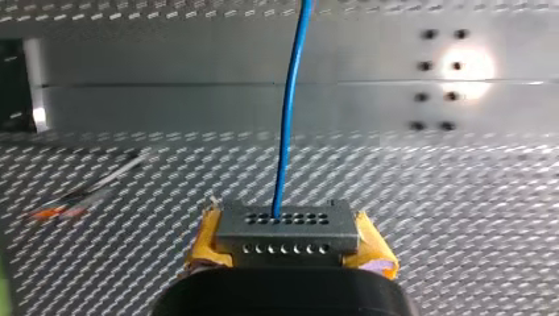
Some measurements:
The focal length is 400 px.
### Could you work out the distance between the orange-tipped clip at column 56, row 212 and the spot at pixel column 344, row 17? [inches]
Roughly 12.2 in

### Could you work out the distance between the perforated table at column 427, row 198 and the spot at pixel column 545, row 282? [inches]
Roughly 7.0 in

### Could you work out the distance between the spot at pixel column 425, row 279 and the spot at pixel column 397, row 38? [inches]
Roughly 11.0 in

### Could you work out the distance between the spot at pixel column 473, row 137 and the spot at pixel column 235, row 86? [inches]
Roughly 10.2 in

### Tell me which of the orange-tipped clip at column 56, row 212 and the perforated table at column 427, row 198 is more distant from the lens.
The perforated table

